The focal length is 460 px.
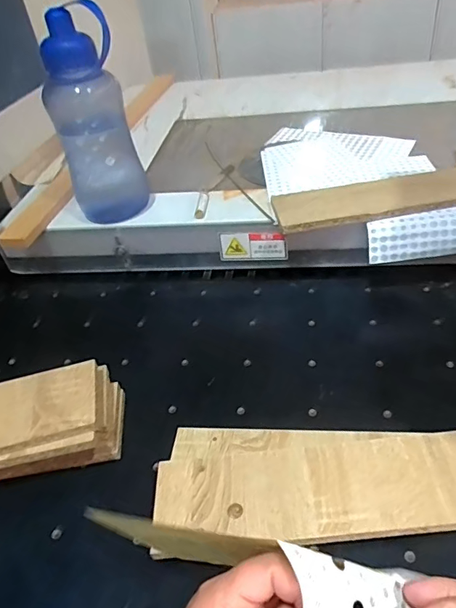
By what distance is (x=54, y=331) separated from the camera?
2.346ft

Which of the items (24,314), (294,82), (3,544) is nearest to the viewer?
(3,544)

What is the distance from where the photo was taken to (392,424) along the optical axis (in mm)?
502

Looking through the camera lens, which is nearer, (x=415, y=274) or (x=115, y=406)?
(x=115, y=406)

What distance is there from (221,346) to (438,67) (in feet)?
2.905

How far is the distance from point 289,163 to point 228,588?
0.688 metres

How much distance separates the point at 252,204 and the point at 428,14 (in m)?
2.011

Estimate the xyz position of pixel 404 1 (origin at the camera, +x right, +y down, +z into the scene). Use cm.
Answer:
(80.0, -137.0, 210.1)

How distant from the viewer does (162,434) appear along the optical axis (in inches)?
21.06

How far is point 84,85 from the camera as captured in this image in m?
0.631

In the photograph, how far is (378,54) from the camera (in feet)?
7.301

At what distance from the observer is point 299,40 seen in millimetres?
2287

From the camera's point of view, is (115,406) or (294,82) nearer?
(115,406)

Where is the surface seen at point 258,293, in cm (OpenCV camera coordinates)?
(4.8, -1.5, 71.5)

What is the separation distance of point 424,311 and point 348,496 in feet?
1.039

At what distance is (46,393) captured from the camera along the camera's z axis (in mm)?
509

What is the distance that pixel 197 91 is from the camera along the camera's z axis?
3.841ft

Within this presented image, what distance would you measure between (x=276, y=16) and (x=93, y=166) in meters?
2.044

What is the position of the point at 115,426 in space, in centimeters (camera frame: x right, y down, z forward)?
(-12.6, 13.7, 52.4)

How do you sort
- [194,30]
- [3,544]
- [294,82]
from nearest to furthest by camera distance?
1. [3,544]
2. [294,82]
3. [194,30]

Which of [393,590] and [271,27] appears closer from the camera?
[393,590]

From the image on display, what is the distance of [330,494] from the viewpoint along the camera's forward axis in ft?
1.393

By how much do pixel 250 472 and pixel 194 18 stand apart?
86.92 inches
